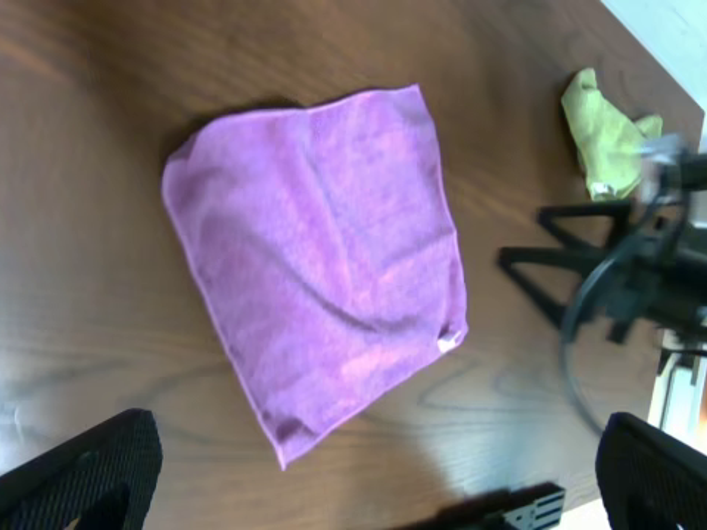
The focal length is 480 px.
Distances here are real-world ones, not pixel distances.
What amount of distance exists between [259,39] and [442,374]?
405 millimetres

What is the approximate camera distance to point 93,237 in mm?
335

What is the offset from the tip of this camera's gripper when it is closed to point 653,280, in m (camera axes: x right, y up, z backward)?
(0.198, 0.023, -0.216)

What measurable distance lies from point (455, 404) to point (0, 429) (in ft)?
1.485

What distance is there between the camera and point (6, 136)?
0.985 ft

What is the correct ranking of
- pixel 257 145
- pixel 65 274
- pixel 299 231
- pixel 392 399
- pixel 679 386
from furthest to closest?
pixel 679 386 > pixel 392 399 > pixel 299 231 > pixel 257 145 > pixel 65 274

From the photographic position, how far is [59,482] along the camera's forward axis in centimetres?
7.0

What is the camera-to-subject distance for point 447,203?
0.535 meters

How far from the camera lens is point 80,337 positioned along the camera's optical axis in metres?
0.338

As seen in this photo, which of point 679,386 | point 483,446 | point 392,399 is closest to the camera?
point 392,399

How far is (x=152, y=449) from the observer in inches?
3.82

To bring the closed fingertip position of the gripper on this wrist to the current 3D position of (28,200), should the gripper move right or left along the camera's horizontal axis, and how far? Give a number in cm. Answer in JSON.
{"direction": "left", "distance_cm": 20.9}

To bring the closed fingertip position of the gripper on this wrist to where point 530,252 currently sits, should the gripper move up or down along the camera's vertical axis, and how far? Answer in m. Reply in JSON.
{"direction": "up", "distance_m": 0.043}

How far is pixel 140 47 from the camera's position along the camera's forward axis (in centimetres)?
33.7

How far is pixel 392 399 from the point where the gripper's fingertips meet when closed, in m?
0.445

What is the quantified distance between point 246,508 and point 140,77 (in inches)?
14.41

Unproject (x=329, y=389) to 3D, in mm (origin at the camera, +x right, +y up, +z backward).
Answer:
(-23, -121, -467)

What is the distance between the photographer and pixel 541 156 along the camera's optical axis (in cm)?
63.5

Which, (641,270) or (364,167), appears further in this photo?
(364,167)

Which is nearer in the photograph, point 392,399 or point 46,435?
point 46,435

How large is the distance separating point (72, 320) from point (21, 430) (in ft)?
0.256

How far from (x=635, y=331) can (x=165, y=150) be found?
2.902ft

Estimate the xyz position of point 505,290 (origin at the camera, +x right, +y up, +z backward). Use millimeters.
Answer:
(202, -34, -624)

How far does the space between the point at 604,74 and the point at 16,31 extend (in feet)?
2.407

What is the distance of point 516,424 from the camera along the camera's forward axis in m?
0.676

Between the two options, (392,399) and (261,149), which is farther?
(392,399)

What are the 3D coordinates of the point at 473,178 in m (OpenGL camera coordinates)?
(0.142, 0.102, -0.559)
